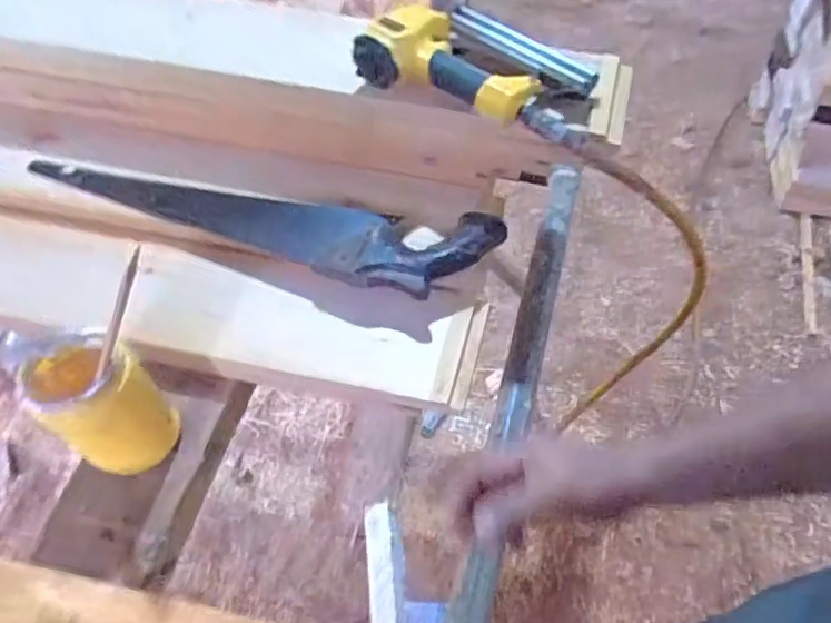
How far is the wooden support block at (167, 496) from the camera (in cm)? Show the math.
Edges: (189, 371), (94, 579)
Physical size across the line of sight ~ 25.3 cm
Apparent size = sqrt((189 - 94)**2 + (579 - 371)**2) = 229 px
Focal length ~ 620 px
Distance from the camera = focal length * physical size / apparent size = 620 * 25.3 / 229 = 68.5 cm
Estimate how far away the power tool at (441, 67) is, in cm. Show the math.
Edges: (352, 56), (587, 134)
Physical size across the line of sight ~ 28.1 cm
Apparent size = sqrt((587 - 352)**2 + (134 - 56)**2) = 248 px
Distance from the camera = focal length * physical size / apparent size = 620 * 28.1 / 248 = 70.2 cm
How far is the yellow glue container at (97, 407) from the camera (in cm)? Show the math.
Edges: (42, 349), (159, 466)
Physical size across the line of sight ~ 16.4 cm
Apparent size = sqrt((159 - 42)**2 + (466 - 349)**2) = 165 px
Distance from the camera = focal length * physical size / apparent size = 620 * 16.4 / 165 = 61.6 cm
